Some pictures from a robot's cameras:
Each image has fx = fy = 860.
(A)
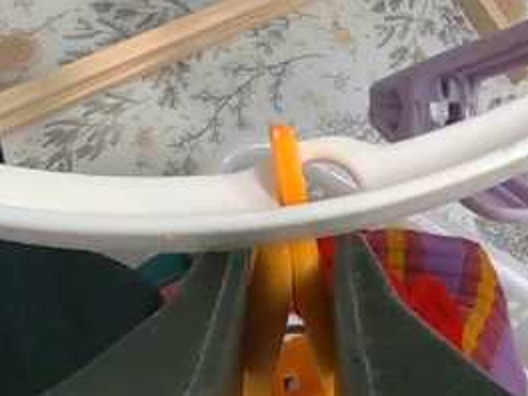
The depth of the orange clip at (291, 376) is fourteen centimetres.
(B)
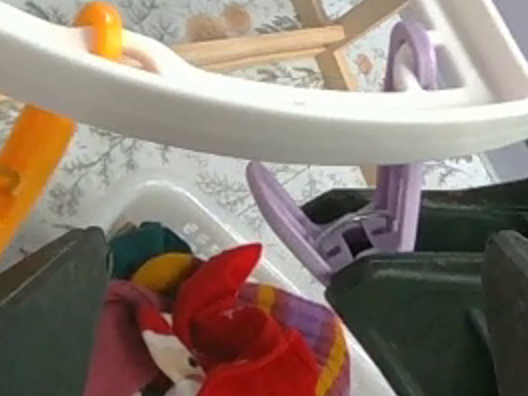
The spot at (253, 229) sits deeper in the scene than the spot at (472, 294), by forty-nine centimetres.
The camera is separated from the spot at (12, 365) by eleven centimetres.
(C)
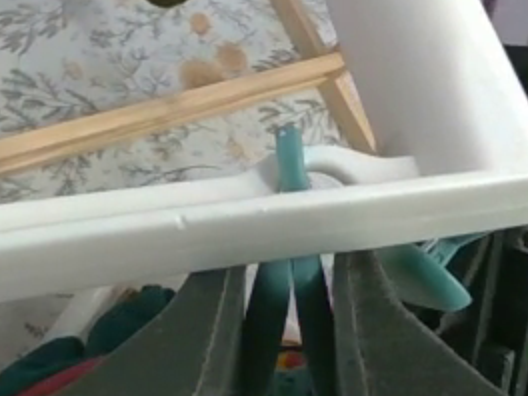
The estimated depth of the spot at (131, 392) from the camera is eight centimetres.
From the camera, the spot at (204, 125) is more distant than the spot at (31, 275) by fifty-seven centimetres.
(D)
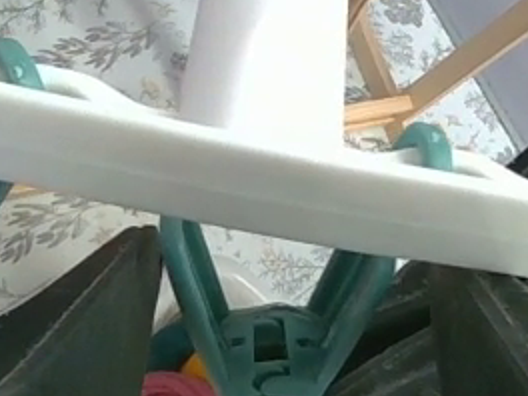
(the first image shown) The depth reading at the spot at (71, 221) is eleven centimetres.
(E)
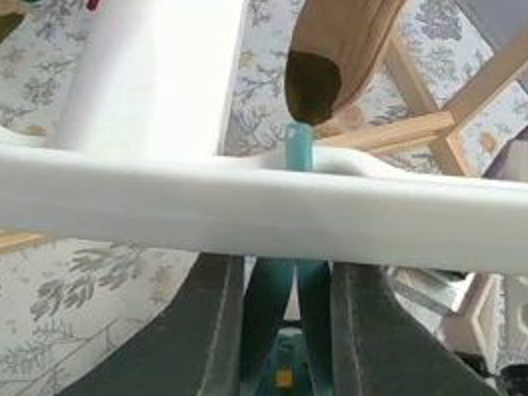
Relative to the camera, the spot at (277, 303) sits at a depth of twelve centimetres.
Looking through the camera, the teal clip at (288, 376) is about twelve centimetres away.
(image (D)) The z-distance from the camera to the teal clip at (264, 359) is fifteen centimetres.
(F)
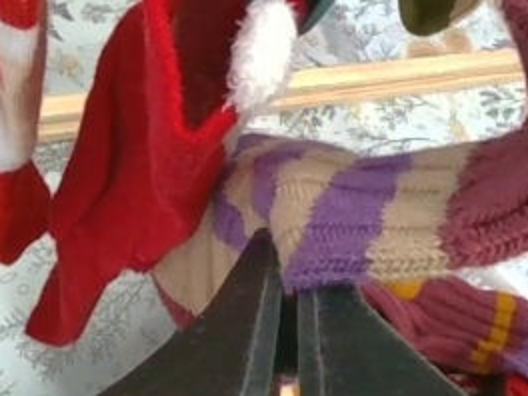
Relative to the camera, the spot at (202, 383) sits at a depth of eight centimetres.
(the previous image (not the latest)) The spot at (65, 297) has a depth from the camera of fifty-eight centimetres.
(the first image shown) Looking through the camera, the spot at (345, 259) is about thirteen centimetres away.
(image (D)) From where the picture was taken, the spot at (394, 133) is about seventy-six centimetres away.
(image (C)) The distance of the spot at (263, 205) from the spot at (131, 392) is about three centimetres.
